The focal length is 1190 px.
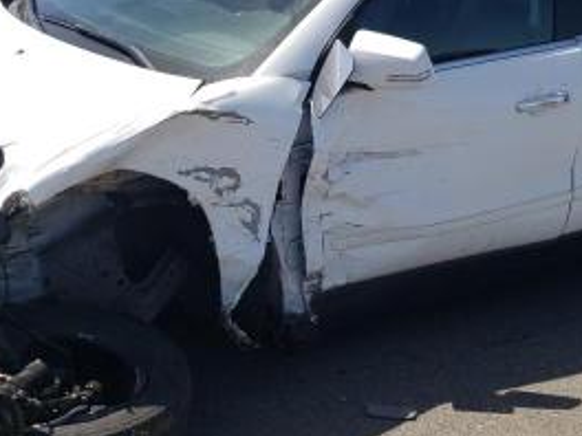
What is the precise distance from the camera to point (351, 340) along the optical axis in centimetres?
460

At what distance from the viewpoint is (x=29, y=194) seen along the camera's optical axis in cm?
324

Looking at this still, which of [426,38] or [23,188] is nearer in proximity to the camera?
[23,188]

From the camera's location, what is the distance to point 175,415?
3.44 metres

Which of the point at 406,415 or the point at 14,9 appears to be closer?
the point at 406,415

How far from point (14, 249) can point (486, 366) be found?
1.76 metres

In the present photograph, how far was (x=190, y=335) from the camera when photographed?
4.60m

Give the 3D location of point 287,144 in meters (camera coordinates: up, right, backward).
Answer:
(0.23, -0.01, -3.67)

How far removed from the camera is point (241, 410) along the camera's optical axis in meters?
4.02

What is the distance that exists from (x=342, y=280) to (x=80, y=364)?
908 millimetres

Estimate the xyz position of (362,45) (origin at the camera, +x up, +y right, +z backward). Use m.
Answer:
(0.54, 0.23, -3.71)

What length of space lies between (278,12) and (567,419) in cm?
168

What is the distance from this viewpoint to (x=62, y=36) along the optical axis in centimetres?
422

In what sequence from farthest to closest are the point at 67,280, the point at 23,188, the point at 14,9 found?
1. the point at 14,9
2. the point at 67,280
3. the point at 23,188

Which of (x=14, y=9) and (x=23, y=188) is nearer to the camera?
(x=23, y=188)

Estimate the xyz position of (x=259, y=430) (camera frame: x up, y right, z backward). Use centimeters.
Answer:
(-69, -10, -389)

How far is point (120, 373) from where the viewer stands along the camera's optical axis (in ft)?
12.1

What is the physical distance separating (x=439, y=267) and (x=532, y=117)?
0.63 meters

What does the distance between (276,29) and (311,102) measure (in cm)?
30

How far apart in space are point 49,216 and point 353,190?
98 centimetres

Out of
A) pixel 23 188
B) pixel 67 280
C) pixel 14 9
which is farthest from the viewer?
pixel 14 9

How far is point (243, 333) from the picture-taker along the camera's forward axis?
390cm

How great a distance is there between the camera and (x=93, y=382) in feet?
11.8
